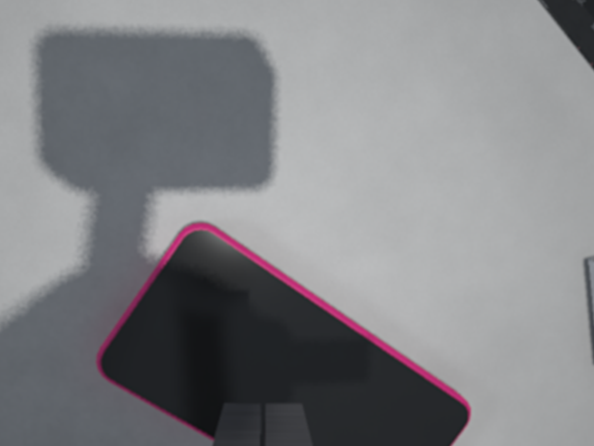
Q1. depth of the phone at pixel (282,353)
A1. That's 16 cm.

Q2. Is the camera more than 30 cm away from the spot at pixel (117,442)? (yes/no)
A2. no

Q3. how far away is the phone at pixel (282,353) from the spot at pixel (341,435)
A3. Straight line: 4 cm.

Q4. Where along the depth axis is the spot at pixel (454,392), counting from the camera?
A4. Roughly 18 cm from the viewpoint.

Q5. What distance is the spot at pixel (347,163) from the camera at?
A5. The spot at pixel (347,163) sits about 17 cm away.

Q6. What distance separates the spot at pixel (149,106) from the camera?
A6. Around 15 cm.

